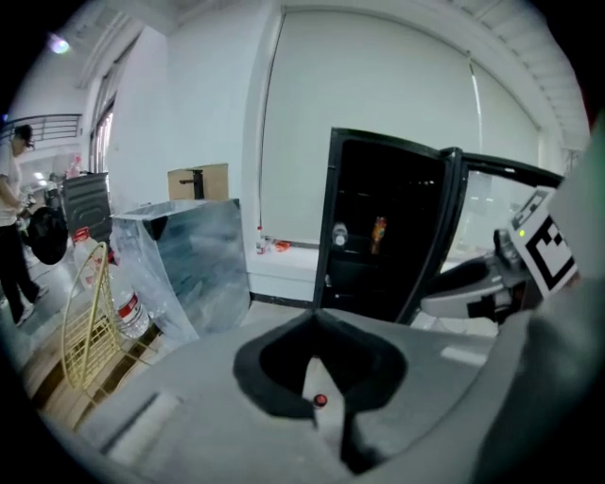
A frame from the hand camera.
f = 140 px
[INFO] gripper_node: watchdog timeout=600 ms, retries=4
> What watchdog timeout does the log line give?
The log line gives a watchdog timeout of 600 ms.
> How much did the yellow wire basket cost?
Can't tell from the photo.
> Figure out the depth difference between pixel (270,127) and the closer soda bottle seen at (380,231)
Use m. Answer in JSON.
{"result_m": 0.171}
> i need the depth for pixel (220,215)
Use m. Answer in JSON.
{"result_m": 0.613}
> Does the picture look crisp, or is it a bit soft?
A bit soft, with dark corners.
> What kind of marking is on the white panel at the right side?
It has a black and white square pattern, like a printed marker tag.
